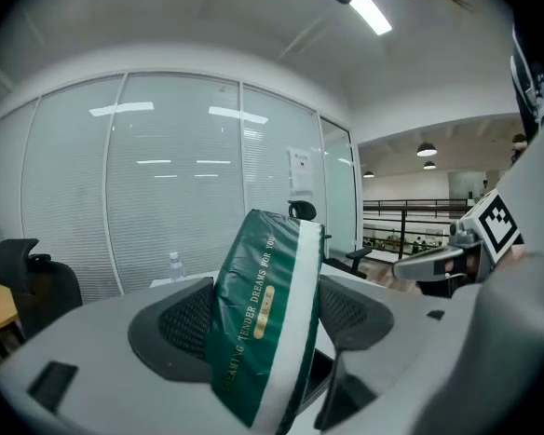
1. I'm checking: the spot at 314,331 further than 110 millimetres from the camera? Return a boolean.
false
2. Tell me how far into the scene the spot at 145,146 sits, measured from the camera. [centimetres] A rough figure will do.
about 70 centimetres
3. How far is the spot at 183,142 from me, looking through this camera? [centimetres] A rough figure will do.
about 84 centimetres
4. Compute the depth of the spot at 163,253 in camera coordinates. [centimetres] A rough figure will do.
about 83 centimetres
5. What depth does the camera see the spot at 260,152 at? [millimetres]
about 1189 millimetres
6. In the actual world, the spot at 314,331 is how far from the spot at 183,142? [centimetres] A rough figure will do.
about 120 centimetres
